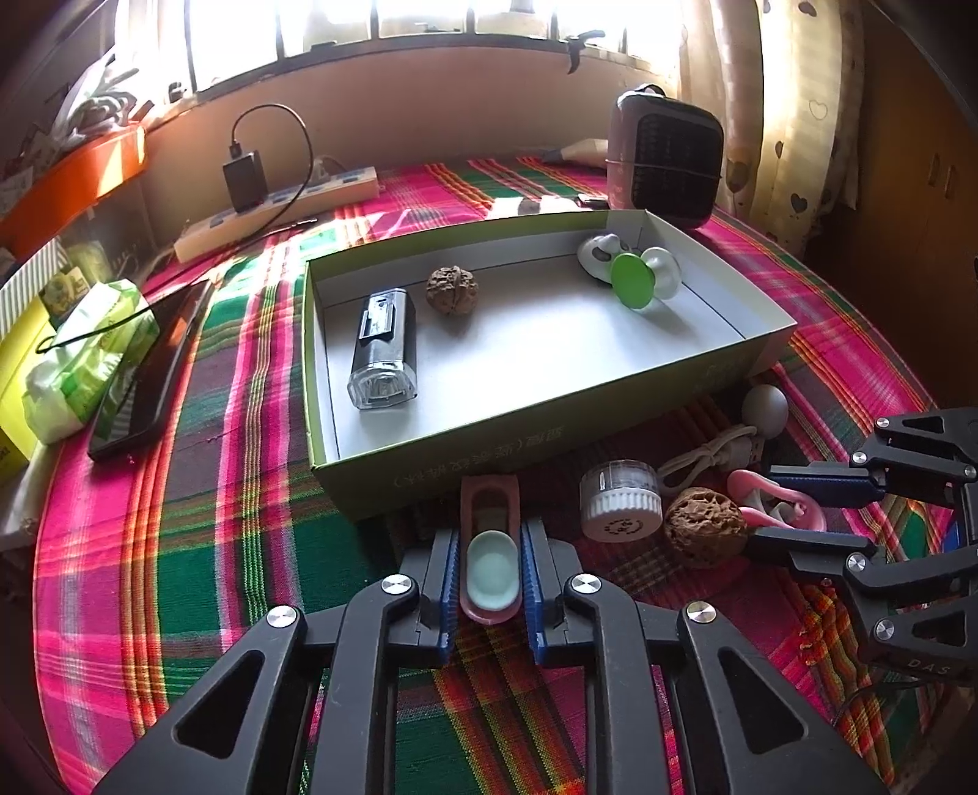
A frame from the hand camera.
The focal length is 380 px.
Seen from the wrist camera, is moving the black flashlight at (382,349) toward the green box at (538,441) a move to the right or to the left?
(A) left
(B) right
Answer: B
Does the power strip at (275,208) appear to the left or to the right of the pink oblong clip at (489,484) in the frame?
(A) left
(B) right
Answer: A
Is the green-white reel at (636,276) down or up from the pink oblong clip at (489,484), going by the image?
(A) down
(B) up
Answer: B
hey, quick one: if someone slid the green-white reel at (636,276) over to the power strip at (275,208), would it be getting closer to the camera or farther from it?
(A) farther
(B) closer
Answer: A
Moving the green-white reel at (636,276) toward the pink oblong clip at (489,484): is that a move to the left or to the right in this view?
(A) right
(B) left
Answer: B
